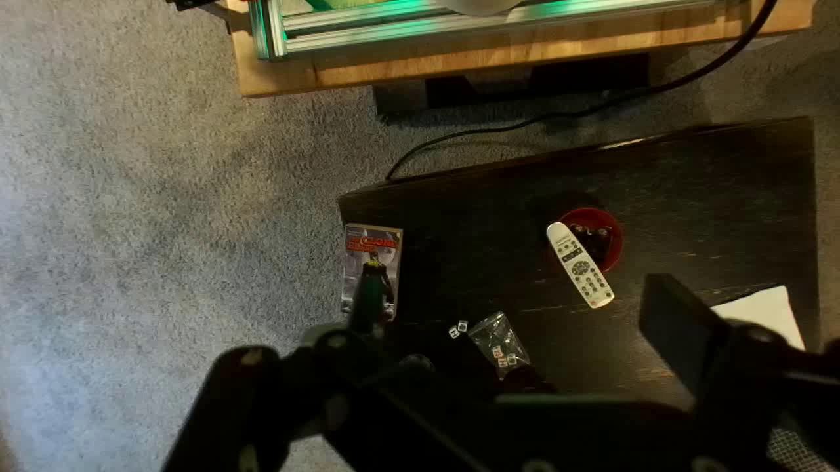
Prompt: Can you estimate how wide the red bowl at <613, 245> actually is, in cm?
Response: 6.7 centimetres

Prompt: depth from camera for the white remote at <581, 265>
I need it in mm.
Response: 781 millimetres

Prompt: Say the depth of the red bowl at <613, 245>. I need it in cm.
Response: 79.2 centimetres

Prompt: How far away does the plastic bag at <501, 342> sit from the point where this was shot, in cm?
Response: 92.0 centimetres

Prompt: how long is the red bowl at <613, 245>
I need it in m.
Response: 0.106 metres

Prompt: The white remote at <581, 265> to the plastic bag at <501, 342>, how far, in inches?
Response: 9.2 inches

